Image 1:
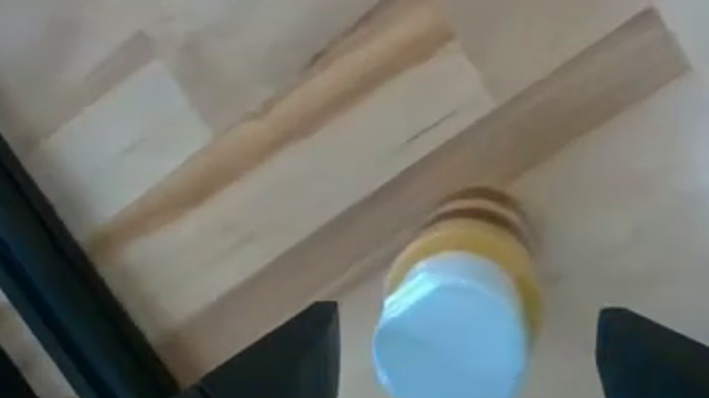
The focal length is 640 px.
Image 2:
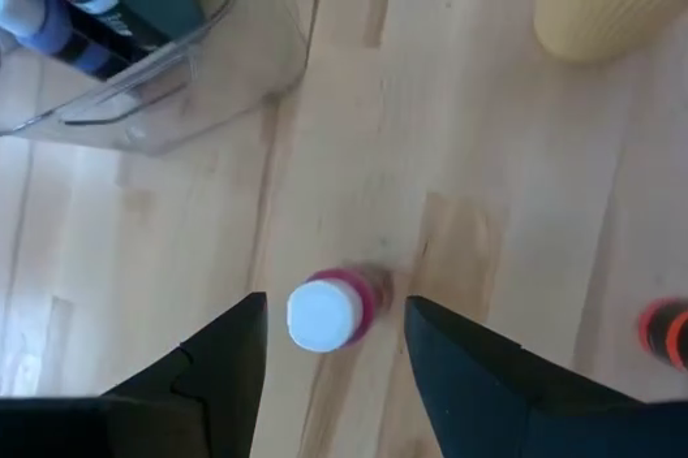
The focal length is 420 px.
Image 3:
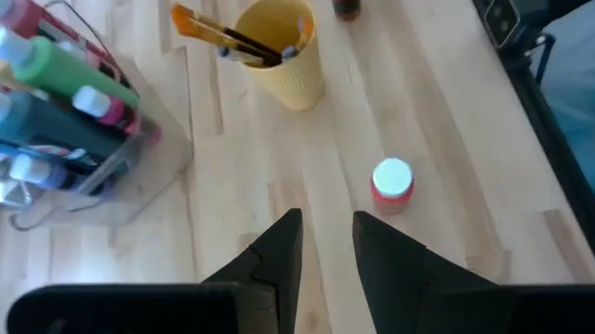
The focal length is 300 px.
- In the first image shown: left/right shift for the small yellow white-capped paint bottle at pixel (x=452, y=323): Left 3 millimetres.
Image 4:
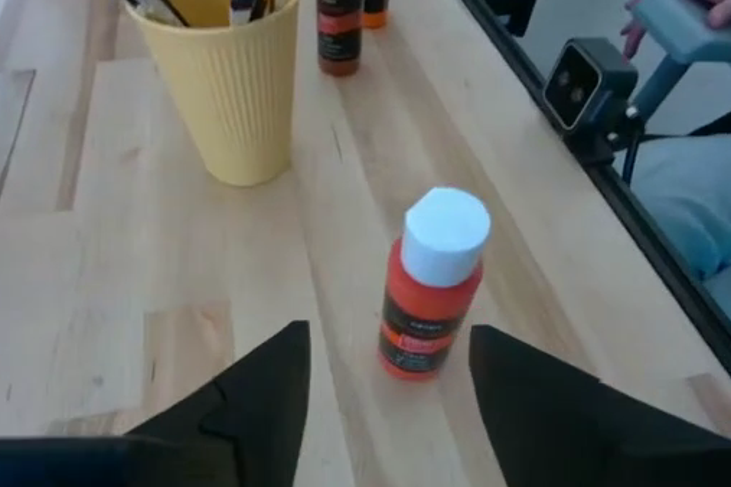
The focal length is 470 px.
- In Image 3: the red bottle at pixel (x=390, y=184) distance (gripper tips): 117 millimetres.
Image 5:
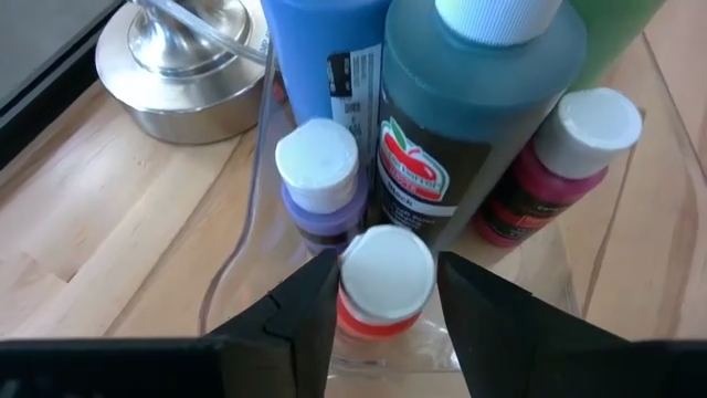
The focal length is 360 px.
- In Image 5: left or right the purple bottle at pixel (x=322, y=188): Left.
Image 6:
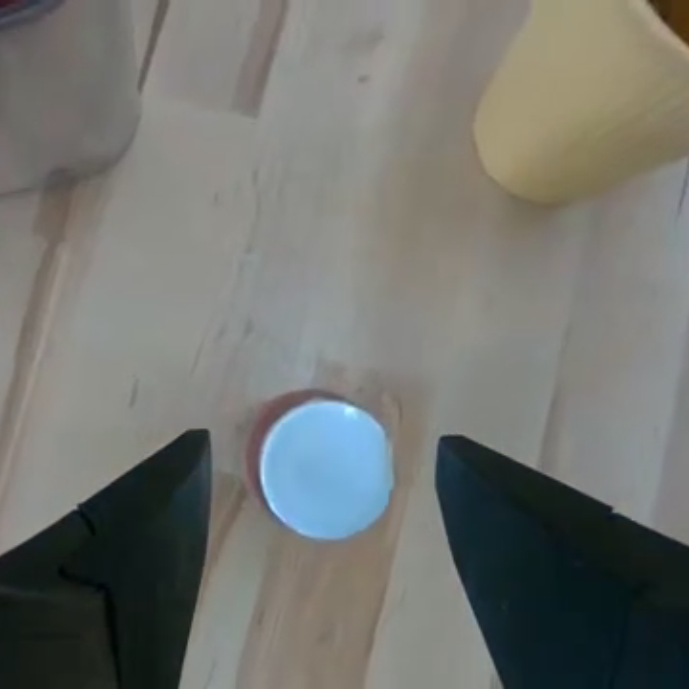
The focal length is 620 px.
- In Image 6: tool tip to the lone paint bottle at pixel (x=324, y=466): 11 millimetres.
